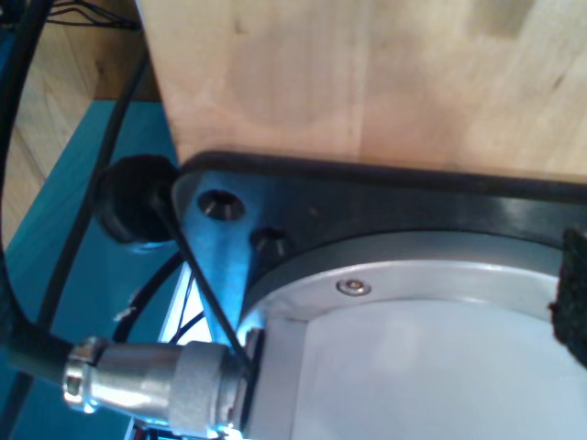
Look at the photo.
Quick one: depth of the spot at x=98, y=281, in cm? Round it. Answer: about 93 centimeters
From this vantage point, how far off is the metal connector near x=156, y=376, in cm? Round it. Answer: about 15 centimeters
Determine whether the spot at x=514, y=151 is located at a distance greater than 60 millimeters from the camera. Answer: yes
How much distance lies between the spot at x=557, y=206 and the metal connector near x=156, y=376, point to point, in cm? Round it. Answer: about 11 centimeters
